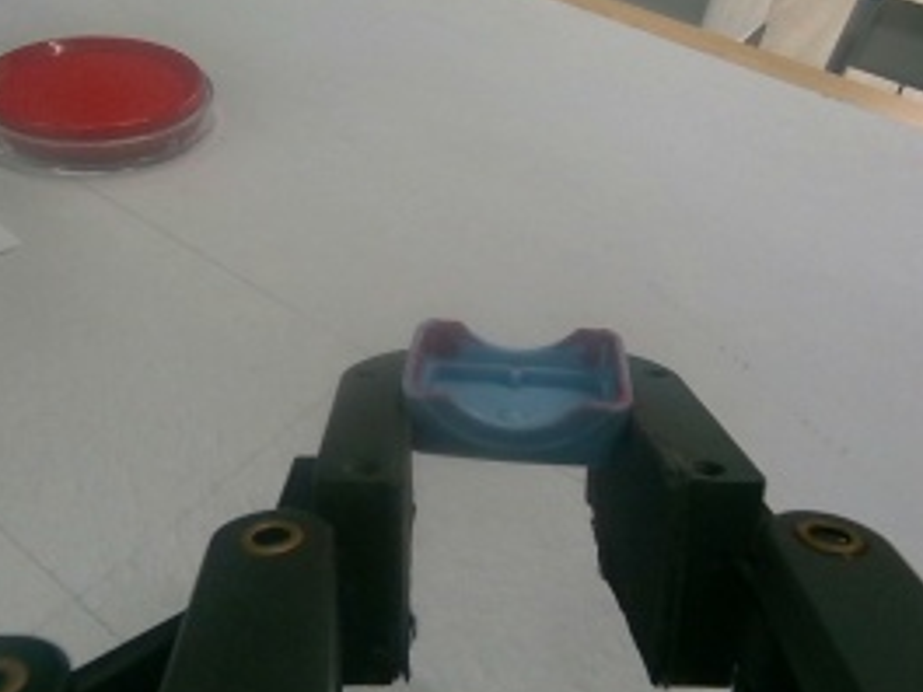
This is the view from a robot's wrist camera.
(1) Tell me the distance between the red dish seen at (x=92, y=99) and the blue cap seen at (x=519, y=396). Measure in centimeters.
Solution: 24.0 cm
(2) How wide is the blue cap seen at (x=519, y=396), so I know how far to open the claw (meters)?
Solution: 0.012 m
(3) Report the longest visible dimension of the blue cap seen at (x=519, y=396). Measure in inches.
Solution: 0.9 in
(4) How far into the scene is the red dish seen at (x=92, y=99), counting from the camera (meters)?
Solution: 0.260 m
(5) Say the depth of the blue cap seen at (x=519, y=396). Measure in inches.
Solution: 3.2 in
